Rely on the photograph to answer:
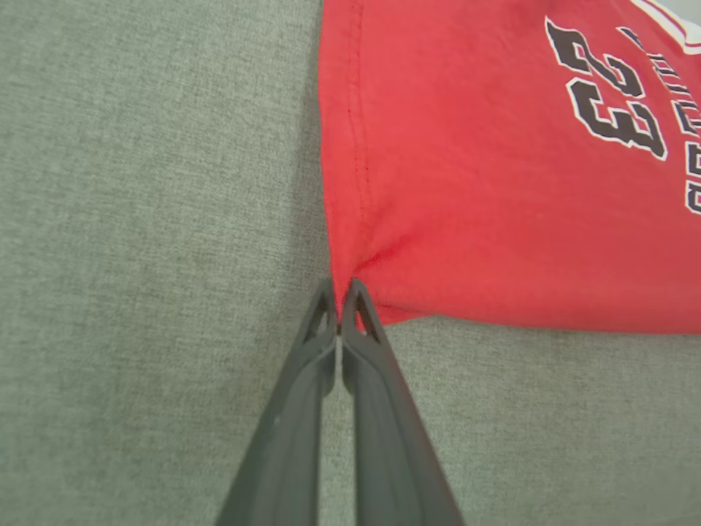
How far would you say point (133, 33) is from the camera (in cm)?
10.8

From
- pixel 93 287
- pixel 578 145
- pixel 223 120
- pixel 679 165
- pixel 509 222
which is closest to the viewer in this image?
pixel 93 287

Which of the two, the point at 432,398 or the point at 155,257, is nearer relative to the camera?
the point at 155,257

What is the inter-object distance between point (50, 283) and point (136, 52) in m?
0.076

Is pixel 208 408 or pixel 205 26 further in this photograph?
pixel 205 26

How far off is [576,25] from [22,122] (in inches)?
11.31

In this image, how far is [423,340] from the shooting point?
122mm

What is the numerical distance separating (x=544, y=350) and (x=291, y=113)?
0.415ft

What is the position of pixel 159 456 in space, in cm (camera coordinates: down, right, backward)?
(4.9, -4.8, -8.7)

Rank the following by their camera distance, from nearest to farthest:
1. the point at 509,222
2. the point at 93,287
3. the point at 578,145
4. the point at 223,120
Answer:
the point at 93,287
the point at 223,120
the point at 509,222
the point at 578,145

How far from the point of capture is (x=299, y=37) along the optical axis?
0.131 m

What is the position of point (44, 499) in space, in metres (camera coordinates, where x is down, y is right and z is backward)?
(0.055, -0.071, -0.077)

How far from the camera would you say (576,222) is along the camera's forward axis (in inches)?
6.27

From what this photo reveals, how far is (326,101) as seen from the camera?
0.121m

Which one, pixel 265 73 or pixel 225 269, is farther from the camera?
pixel 265 73

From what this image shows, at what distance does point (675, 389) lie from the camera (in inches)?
6.33

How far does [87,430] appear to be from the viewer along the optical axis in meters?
0.082

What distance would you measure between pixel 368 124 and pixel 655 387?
16.6cm

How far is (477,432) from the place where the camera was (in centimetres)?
12.4

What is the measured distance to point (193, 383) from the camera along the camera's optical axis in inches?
3.64

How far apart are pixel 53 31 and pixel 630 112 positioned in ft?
0.911

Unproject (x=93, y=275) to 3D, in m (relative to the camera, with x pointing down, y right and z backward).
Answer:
(0.003, -0.066, -0.088)
